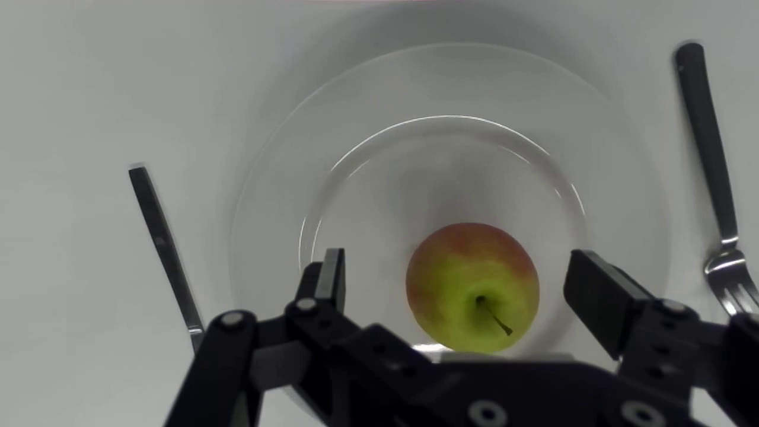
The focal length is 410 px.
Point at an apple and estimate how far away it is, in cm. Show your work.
Position in the image: (471, 290)
Edge pixels: (405, 288), (539, 288)
Apparent size = 539 - 405 = 134 px
True size ≈ 6.4 cm
Distance = focal length · true size / apparent size = 410 · 6.4 / 134 = 19.6 cm
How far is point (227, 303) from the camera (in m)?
0.273
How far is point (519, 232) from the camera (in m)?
0.250
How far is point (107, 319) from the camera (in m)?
0.277
